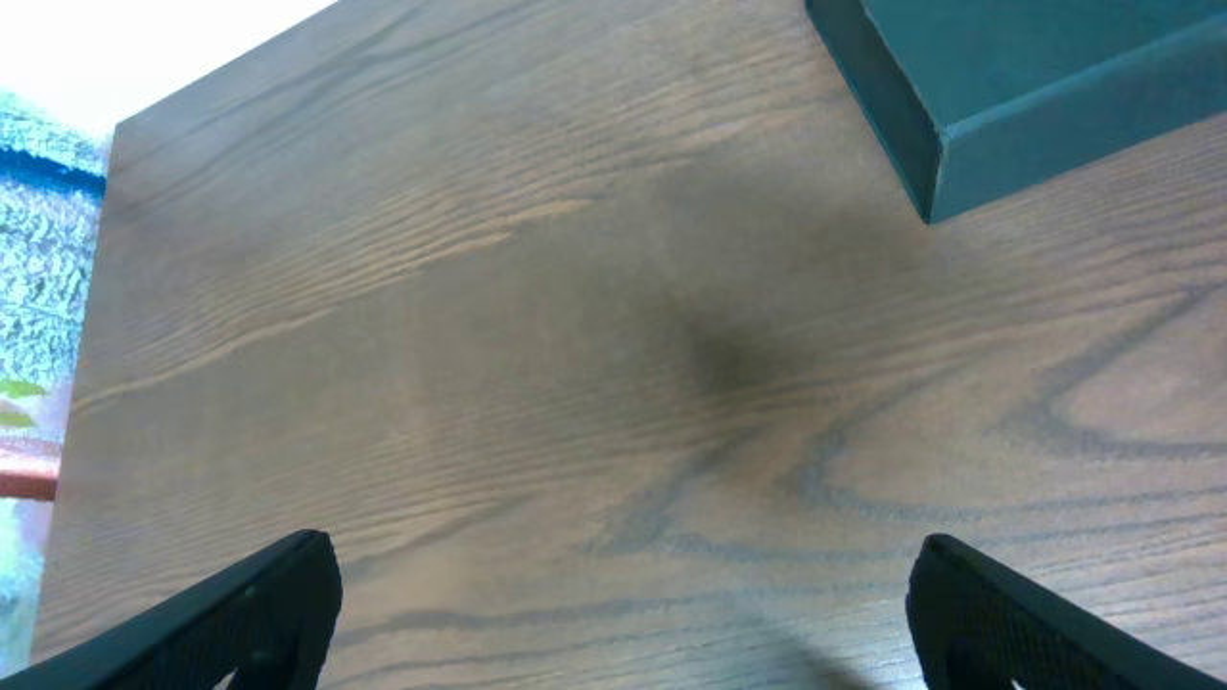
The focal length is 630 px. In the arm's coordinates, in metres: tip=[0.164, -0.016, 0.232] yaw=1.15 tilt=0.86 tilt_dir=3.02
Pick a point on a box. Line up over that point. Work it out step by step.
Box: at (1011, 87)
Spot straight below the gripper: (777, 574)
Offset right in the image ≈ 0.124 m
Offset up in the image ≈ 0.199 m
Image right, in the arm's axes = (cos(yaw), sin(yaw)) = (cos(1.15), sin(1.15)) = (0.408, 0.913)
Image up, in the arm's axes = (-sin(yaw), cos(yaw)) = (-0.913, 0.408)
Move = offset right · image right + offset up · image up = 0.124 · (0.408, 0.913) + 0.199 · (-0.913, 0.408) = (-0.131, 0.194) m
Goal = tip + move = (0.164, -0.016) + (-0.131, 0.194) = (0.033, 0.178) m
Distance to move = √((-0.131)² + 0.194²) = 0.234 m
Lined up already (within 0.02 m)? 0.234 ≥ 0.02, so no
